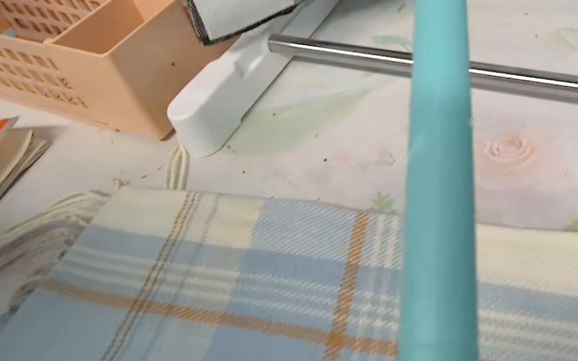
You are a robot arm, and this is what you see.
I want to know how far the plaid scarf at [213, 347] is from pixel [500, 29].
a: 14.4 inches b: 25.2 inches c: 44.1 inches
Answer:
a
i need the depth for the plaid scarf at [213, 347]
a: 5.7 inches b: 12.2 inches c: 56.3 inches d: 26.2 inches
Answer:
b
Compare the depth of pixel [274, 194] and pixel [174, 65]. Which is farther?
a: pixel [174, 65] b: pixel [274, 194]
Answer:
a
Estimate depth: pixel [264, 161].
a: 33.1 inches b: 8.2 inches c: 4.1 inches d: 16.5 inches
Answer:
d
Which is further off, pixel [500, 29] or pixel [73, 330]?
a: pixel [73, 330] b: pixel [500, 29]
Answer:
b
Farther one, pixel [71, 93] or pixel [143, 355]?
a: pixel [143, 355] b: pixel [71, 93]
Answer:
b
